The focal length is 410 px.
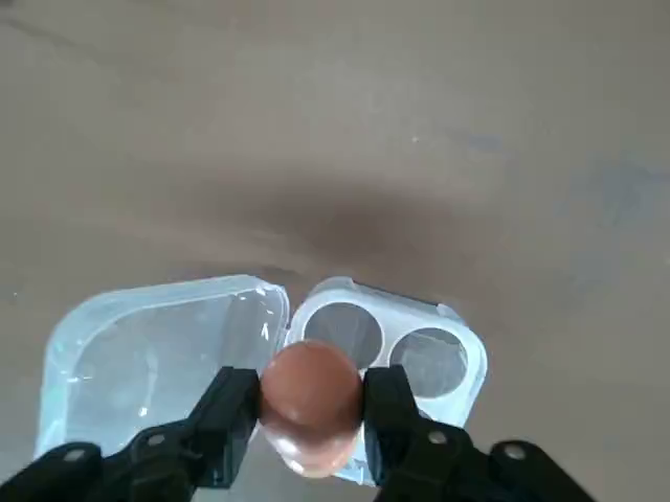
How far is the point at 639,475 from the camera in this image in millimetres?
254

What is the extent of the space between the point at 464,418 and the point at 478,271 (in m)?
0.080

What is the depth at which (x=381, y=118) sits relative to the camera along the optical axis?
213 millimetres

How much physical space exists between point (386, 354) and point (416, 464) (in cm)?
12.5

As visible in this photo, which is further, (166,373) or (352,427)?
(166,373)

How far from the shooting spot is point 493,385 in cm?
24.5

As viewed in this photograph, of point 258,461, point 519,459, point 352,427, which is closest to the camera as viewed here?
point 519,459

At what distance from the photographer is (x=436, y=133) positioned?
0.701 ft

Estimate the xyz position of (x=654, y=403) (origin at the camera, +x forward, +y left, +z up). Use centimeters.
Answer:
(24.2, -19.1, -8.9)

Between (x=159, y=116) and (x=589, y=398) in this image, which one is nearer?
(x=159, y=116)

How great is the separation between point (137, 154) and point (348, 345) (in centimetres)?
16.0

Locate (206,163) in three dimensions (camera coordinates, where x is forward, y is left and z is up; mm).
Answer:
(223, 72, 51)

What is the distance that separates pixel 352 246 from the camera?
0.752 ft

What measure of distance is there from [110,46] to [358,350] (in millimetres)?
213

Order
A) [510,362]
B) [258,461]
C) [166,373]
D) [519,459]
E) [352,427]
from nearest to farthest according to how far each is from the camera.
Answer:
[519,459], [352,427], [166,373], [510,362], [258,461]

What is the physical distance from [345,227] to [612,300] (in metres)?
0.158

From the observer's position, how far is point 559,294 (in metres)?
0.230

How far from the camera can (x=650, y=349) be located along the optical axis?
0.235m

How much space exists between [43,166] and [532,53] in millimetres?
271

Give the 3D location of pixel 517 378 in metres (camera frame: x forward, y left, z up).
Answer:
(0.243, -0.108, -0.074)

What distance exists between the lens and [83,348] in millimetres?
123

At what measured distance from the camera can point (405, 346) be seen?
0.238m

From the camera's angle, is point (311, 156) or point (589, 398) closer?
point (311, 156)
